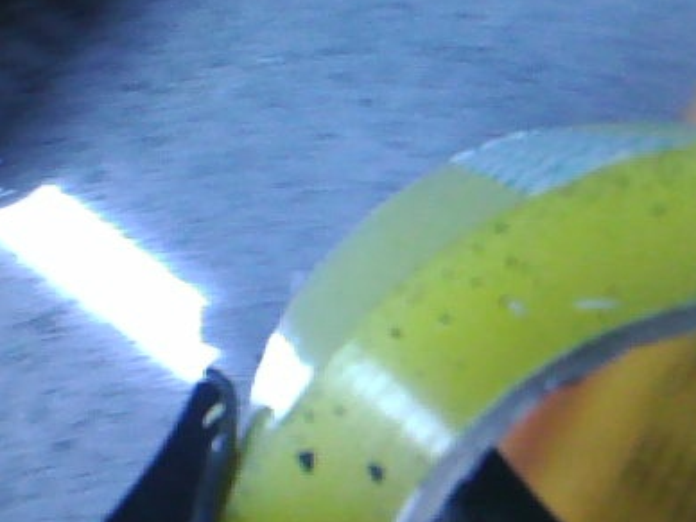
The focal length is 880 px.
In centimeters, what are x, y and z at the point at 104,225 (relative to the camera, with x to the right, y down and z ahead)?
(-7.2, -1.1, 25.5)

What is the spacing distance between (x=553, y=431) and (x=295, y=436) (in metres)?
0.14

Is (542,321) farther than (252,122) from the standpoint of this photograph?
No

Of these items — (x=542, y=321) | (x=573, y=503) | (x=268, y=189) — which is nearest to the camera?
(x=542, y=321)

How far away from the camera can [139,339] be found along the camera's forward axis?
0.26m

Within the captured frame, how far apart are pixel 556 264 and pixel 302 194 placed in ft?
0.60

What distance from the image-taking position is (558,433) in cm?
20.9

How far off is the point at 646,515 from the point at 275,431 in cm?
19.3

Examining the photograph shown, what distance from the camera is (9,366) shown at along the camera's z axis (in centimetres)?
25.7

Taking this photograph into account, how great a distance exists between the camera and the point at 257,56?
0.830 ft

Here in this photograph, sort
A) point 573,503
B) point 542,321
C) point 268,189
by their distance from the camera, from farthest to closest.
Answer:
point 268,189 > point 573,503 > point 542,321

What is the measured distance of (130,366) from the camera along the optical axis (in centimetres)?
25.7

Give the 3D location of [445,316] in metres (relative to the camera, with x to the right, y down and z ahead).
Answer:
(0.008, 0.005, 0.076)

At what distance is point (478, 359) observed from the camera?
0.250ft

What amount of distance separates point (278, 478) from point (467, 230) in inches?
1.09

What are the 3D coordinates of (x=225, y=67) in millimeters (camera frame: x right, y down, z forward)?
(-36, -57, 253)

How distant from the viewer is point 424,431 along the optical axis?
0.08 meters

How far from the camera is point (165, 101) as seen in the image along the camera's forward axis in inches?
9.99

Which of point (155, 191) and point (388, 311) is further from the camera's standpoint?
point (155, 191)

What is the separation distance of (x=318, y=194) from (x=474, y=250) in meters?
0.18

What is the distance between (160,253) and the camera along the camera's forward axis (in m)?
0.26

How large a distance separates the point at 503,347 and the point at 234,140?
0.619 feet
